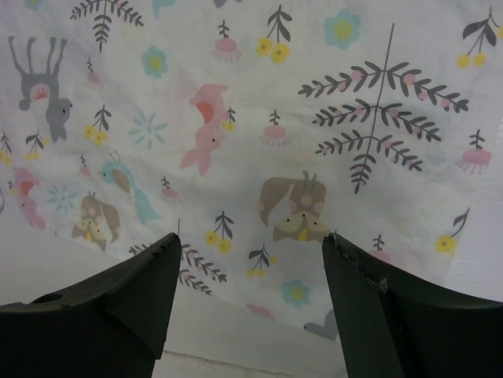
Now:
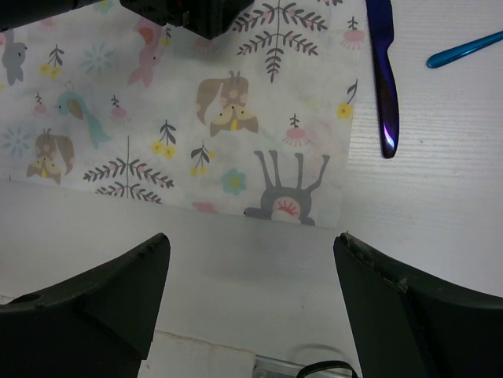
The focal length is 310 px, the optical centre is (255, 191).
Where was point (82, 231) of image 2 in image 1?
hidden
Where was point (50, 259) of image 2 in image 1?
hidden
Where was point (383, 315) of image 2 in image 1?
on the gripper
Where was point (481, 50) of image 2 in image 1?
out of view
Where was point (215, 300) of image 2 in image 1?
[244, 322]
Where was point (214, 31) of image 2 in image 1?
moved
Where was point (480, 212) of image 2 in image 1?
out of view
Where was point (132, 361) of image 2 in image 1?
on the gripper
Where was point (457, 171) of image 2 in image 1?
out of view
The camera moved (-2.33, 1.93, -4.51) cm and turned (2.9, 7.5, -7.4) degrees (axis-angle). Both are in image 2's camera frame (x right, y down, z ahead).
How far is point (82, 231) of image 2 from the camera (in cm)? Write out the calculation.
Same point in image 1: hidden, so can't triangulate
Depth by eye ≈ 35.8 cm
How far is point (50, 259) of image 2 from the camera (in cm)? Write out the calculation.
Same point in image 1: hidden, so can't triangulate
Depth by eye ≈ 37.4 cm
